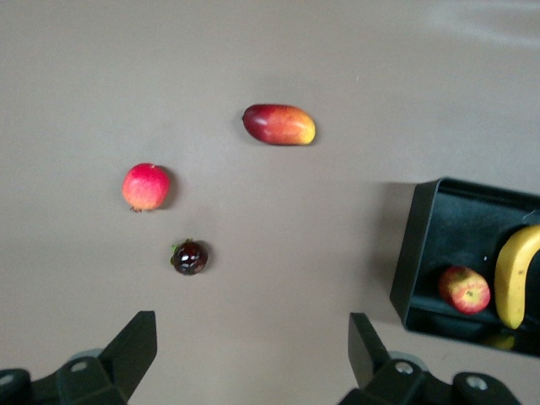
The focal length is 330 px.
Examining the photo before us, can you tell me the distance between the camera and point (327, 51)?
0.563 metres

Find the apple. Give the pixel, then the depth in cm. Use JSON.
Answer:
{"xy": [464, 290], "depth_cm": 52.0}

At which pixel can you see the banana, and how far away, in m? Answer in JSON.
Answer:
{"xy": [515, 273], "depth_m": 0.542}

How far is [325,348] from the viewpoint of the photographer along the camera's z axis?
23.95 inches

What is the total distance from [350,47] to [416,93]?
13.8 cm

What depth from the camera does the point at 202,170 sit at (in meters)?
0.591

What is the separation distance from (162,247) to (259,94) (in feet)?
1.080

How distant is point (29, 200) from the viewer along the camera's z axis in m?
0.610

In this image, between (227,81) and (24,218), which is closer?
(227,81)

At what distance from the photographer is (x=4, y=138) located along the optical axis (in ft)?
1.975

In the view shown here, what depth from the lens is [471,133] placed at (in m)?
0.564

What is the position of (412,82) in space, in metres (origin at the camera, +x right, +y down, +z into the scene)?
(0.241, -0.214, 0.561)

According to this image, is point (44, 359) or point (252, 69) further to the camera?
point (44, 359)

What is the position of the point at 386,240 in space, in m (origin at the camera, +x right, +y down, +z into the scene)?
(0.205, 0.063, 0.587)

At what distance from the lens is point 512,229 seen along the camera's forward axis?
0.575 metres

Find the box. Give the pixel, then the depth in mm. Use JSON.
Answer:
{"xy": [413, 254], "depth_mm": 518}

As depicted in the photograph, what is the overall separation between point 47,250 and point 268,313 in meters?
0.437

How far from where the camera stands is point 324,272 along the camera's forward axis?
596 mm

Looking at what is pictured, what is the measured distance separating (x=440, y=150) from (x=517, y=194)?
138 millimetres

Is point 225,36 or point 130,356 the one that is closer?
point 130,356
